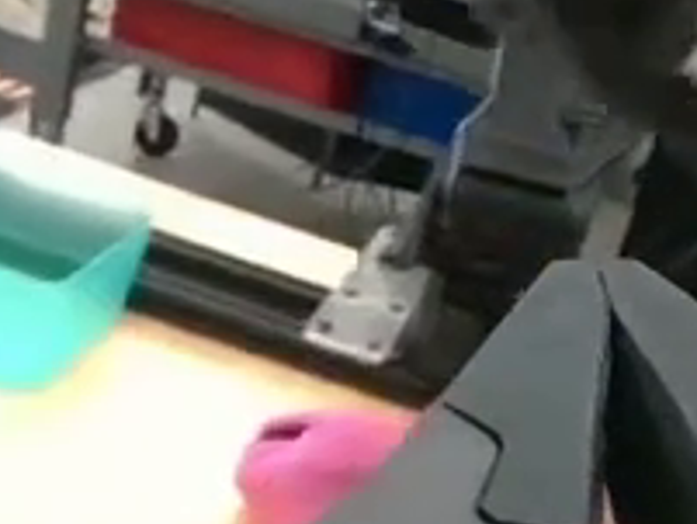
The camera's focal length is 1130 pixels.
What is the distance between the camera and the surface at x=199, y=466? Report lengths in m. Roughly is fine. That's 0.57 metres.
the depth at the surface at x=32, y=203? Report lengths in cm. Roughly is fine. That's 68 centimetres.
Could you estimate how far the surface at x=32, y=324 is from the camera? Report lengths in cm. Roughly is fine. 57 centimetres, roughly.
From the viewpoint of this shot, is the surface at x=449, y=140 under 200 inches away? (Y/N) Y.
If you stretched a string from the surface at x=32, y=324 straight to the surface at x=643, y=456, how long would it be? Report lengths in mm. I get 523 millimetres.
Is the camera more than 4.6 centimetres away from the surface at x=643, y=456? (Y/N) Y.
